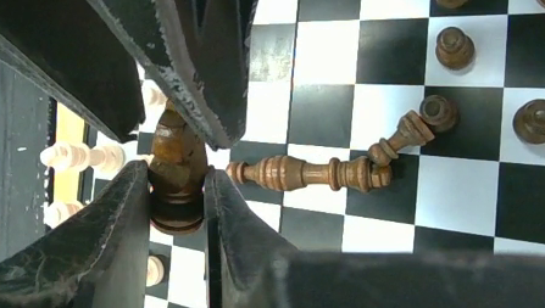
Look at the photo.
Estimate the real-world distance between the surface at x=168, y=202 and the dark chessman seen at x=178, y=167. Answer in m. ~0.011 m
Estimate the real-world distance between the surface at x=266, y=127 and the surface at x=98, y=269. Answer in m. ~0.206 m
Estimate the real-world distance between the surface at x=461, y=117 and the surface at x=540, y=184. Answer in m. ~0.040 m
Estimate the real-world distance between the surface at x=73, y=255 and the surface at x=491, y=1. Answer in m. ~0.218 m
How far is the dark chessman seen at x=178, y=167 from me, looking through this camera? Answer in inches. ~5.1 in
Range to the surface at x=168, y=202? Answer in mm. ~135 mm
